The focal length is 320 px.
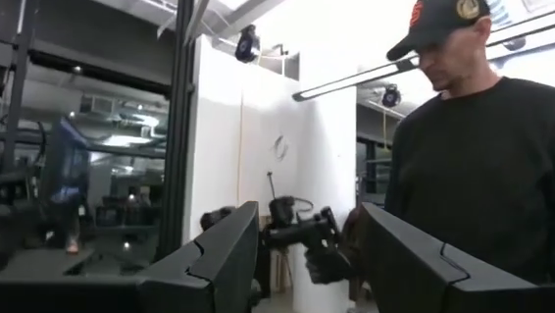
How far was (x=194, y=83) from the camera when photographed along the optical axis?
12.881 feet

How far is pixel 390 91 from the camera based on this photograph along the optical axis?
5.424m

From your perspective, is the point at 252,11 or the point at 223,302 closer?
the point at 223,302

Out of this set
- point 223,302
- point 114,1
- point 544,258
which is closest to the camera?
point 223,302

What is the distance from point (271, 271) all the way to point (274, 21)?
314.7 centimetres

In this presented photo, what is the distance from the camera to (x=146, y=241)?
3843 mm

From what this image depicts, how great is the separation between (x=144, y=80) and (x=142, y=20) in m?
0.743

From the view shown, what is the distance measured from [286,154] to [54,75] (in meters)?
2.765

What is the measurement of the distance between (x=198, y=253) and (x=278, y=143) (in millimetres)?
3793

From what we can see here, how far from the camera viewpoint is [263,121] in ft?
12.513

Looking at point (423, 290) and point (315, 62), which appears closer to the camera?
point (423, 290)

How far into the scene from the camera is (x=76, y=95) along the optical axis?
3655 mm

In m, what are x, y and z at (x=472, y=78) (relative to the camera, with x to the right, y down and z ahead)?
(0.457, -0.184, 0.741)

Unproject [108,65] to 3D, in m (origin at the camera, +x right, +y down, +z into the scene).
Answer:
(-1.872, -1.009, 3.500)

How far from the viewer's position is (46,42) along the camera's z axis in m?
3.113

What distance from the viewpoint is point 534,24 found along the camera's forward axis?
6.510 feet

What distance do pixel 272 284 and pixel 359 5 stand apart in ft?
11.408

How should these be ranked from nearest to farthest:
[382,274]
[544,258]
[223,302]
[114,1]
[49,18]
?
[223,302] < [382,274] < [544,258] < [49,18] < [114,1]

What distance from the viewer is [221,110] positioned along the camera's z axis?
3.690 m

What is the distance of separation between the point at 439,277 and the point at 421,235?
0.062ft

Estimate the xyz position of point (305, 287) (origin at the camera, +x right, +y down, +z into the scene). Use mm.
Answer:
(326, 1533, 3674)

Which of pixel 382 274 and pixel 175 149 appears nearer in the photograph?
pixel 382 274

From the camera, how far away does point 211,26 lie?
3.900 metres
